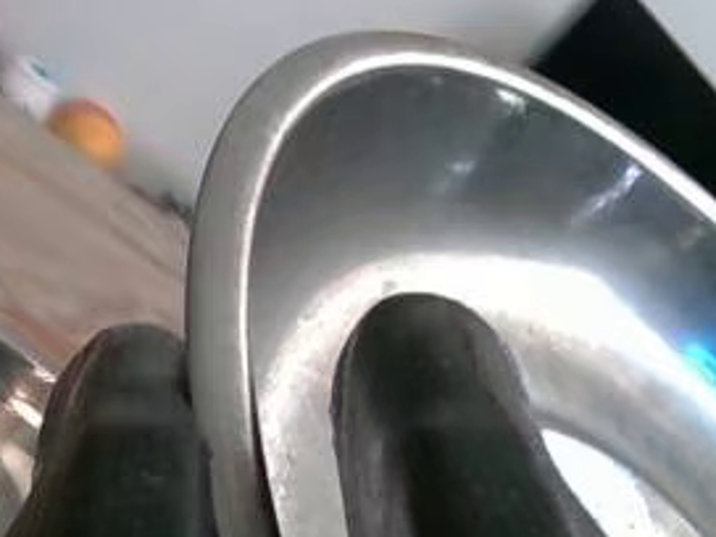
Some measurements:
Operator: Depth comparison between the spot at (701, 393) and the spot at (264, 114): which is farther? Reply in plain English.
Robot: The spot at (701, 393) is further away.
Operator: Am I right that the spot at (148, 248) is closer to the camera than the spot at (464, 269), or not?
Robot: Nope.
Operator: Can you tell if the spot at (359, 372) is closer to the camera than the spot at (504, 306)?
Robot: Yep.
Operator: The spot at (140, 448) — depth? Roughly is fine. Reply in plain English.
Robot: Close to 7 cm.
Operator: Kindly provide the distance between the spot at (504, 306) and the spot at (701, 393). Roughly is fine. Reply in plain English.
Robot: I get 5 cm.
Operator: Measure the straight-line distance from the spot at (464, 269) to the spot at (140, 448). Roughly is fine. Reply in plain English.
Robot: Straight line: 12 cm.
